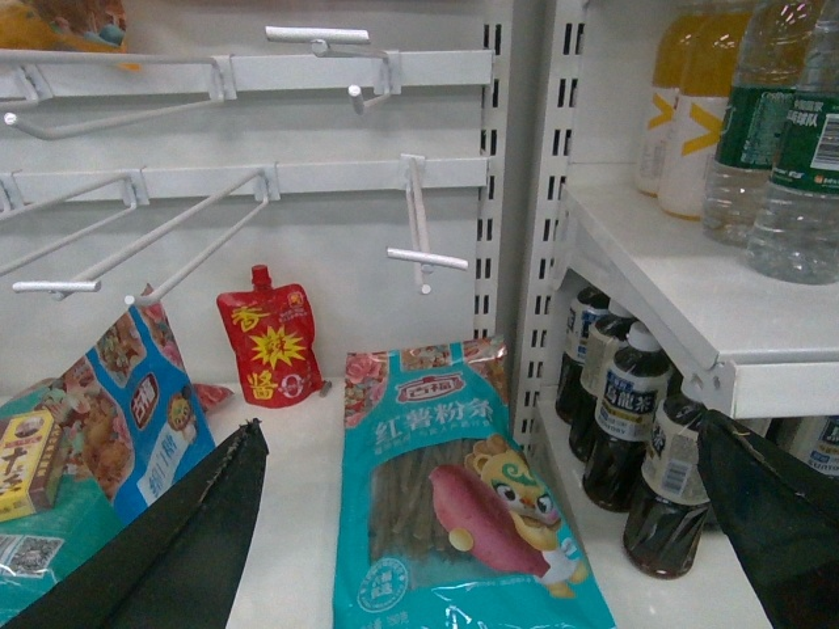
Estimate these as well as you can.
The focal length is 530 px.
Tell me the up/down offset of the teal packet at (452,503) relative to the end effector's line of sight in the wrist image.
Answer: About 280 mm down.
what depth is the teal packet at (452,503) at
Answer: Around 438 mm.
